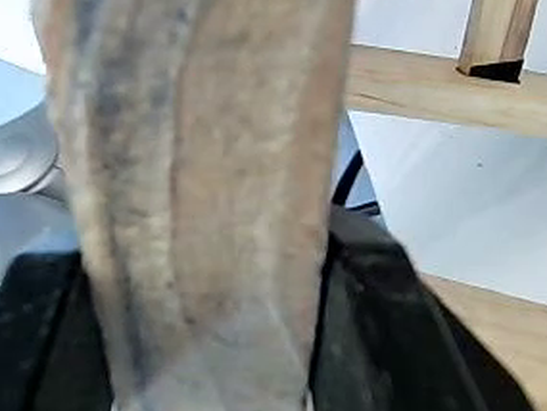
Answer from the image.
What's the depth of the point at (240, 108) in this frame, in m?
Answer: Approximately 0.063 m
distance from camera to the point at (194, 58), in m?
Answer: Approximately 0.060 m
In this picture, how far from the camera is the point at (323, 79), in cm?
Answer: Approximately 6.3 cm
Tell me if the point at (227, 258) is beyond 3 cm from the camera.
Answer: Yes
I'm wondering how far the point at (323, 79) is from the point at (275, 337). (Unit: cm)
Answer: Approximately 3.6 cm
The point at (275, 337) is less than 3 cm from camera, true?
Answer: No
